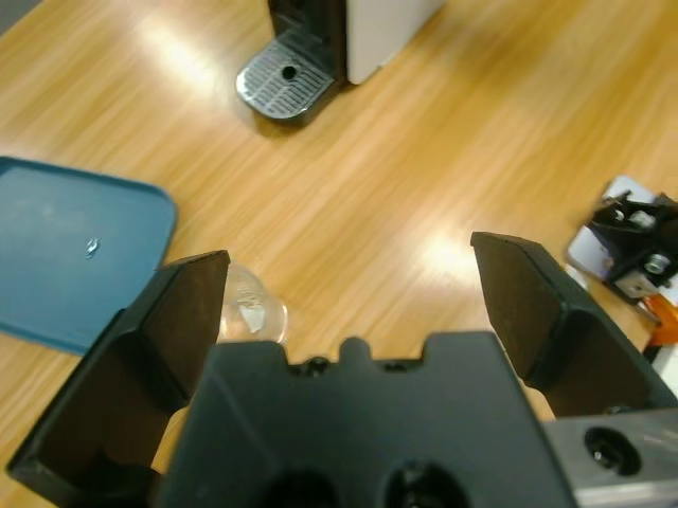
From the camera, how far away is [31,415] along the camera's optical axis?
27.7 centimetres

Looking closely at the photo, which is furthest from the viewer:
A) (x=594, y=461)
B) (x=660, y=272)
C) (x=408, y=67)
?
(x=408, y=67)

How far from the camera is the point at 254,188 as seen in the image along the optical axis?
32.3cm

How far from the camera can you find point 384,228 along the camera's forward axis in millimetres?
313

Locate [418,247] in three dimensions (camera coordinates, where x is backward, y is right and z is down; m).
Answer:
(-0.309, 0.072, -0.027)

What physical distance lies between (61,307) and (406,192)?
0.352m

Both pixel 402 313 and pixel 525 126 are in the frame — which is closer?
pixel 402 313

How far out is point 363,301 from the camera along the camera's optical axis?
299 millimetres

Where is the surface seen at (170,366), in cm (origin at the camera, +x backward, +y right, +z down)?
(-8.0, -4.5, 2.3)

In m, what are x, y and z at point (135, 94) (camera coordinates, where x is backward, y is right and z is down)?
(-0.347, -0.235, -0.201)

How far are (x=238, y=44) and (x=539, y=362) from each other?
1.428ft

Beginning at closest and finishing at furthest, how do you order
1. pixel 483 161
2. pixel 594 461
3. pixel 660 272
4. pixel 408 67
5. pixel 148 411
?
pixel 594 461 → pixel 148 411 → pixel 660 272 → pixel 483 161 → pixel 408 67

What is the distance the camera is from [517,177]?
1.061 ft

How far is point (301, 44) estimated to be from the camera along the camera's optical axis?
1.019 ft

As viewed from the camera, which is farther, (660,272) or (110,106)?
(110,106)

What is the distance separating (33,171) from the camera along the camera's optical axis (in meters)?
0.325

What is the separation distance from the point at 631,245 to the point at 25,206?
23.17 inches

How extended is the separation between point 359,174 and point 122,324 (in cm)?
28.5

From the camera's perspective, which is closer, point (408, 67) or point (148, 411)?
point (148, 411)

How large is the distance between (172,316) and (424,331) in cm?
24.4

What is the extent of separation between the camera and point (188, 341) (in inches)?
3.48

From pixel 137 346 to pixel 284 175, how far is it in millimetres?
280

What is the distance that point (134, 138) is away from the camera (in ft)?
1.101
